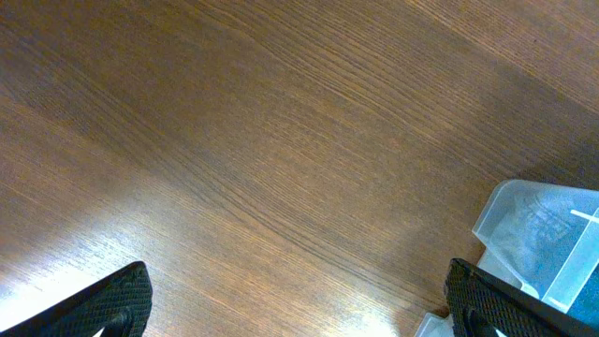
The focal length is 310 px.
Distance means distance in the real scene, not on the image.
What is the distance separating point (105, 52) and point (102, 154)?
0.355 feet

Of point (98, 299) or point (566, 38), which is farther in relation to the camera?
point (566, 38)

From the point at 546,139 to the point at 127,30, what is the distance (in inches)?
17.41

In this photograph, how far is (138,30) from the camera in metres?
0.31

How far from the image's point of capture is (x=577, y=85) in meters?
0.30

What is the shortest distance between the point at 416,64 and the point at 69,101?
36.6 cm

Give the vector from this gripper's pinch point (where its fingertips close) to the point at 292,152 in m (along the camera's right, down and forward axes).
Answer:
(-0.008, -0.052, 0.225)

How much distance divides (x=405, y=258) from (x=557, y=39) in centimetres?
26.3

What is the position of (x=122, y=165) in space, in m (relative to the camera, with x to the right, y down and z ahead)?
(-0.197, -0.005, 0.332)

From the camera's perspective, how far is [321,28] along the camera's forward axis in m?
0.30

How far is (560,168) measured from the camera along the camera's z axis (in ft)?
1.01

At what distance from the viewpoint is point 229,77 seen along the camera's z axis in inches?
12.27

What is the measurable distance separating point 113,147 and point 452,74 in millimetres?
363

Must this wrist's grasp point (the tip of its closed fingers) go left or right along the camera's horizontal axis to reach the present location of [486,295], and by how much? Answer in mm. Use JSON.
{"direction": "right", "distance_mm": 47}

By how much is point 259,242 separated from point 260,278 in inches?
1.68

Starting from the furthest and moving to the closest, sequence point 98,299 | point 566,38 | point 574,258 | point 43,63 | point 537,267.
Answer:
1. point 43,63
2. point 566,38
3. point 537,267
4. point 574,258
5. point 98,299

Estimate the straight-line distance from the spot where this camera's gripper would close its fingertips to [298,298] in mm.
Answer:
274

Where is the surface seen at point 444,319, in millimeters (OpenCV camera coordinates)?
(160, 168, 337)

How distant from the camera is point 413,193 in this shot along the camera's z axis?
320mm

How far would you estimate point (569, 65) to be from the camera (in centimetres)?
29.4

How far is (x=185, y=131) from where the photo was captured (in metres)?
0.32

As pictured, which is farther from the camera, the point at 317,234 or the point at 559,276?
the point at 317,234

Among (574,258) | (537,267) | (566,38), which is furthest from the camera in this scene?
(566,38)

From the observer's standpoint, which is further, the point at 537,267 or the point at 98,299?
the point at 537,267

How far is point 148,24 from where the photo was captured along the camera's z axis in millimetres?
308

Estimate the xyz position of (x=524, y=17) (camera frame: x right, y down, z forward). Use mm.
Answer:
(215, -146, 289)

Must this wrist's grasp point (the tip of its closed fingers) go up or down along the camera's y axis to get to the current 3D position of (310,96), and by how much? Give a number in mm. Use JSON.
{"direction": "up", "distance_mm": 108}
